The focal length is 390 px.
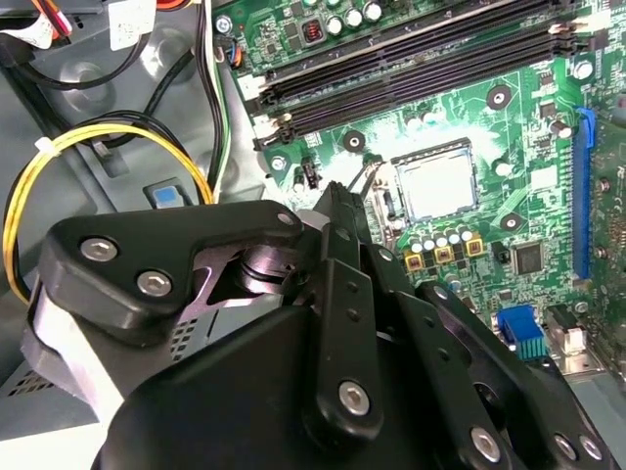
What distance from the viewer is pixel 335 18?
17.2 centimetres

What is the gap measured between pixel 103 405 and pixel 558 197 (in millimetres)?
240

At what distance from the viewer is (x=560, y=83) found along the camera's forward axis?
0.190m

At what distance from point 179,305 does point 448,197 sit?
181 millimetres

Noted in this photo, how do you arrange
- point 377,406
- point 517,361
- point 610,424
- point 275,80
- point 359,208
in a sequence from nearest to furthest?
point 377,406 < point 517,361 < point 359,208 < point 275,80 < point 610,424

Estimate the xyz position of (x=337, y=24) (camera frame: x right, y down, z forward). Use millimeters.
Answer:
(11, -93, 171)

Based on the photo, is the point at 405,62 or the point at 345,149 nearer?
the point at 405,62

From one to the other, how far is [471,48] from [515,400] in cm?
15.9

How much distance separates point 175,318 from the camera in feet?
0.238

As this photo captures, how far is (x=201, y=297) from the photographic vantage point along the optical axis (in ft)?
0.323

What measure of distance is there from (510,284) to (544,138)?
3.84 inches

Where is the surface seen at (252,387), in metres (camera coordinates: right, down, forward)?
(-0.010, 0.026, 0.064)

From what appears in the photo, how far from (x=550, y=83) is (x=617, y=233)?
0.081m

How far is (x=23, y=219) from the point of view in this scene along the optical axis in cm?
18.2

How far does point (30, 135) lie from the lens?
205 millimetres

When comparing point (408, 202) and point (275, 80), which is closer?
point (275, 80)

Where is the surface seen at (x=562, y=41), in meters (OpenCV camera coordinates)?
(0.111, -0.085, 0.170)

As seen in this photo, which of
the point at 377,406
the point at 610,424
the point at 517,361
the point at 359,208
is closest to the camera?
the point at 377,406

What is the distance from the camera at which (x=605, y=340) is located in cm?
23.0

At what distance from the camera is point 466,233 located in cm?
22.7

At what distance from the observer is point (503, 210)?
8.91 inches

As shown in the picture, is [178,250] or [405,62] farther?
[405,62]

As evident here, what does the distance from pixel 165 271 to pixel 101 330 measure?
0.050 feet
